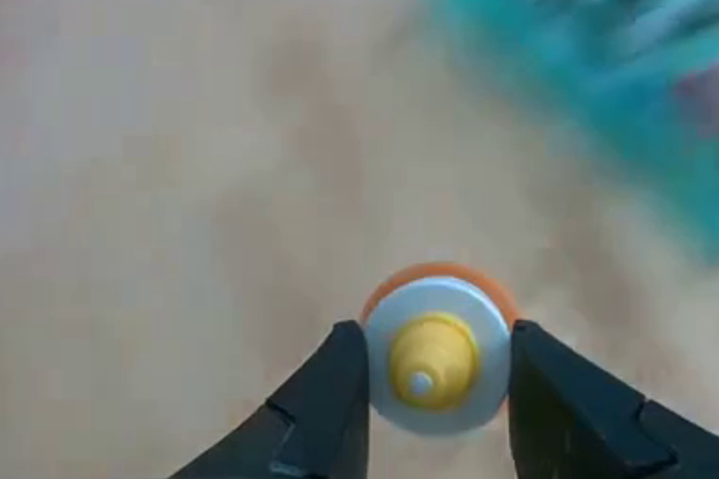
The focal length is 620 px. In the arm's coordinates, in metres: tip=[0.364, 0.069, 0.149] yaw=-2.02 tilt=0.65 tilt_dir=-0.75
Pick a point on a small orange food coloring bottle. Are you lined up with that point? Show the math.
Small orange food coloring bottle: at (436, 366)
Where the gripper would land, going straight down: (451, 358)
Offset right in the image ≈ -0.007 m
Offset up in the image ≈ -0.002 m
Image right, in the arm's axes = (cos(yaw), sin(yaw)) = (cos(-2.02), sin(-2.02)) = (-0.434, -0.901)
Image up, in the arm's axes = (-sin(yaw), cos(yaw)) = (0.901, -0.434)
Move = offset right * image right + offset up * image up = -0.007 * (-0.434, -0.901) + (-0.002) * (0.901, -0.434) = (0.001, 0.007) m
Goal = tip + move = (0.364, 0.069) + (0.001, 0.007) = (0.365, 0.076) m
Length of the move = sqrt(0.001^2 + 0.007^2) = 0.007 m
Lined up (within 0.02 m)? 0.007 < 0.02, so yes
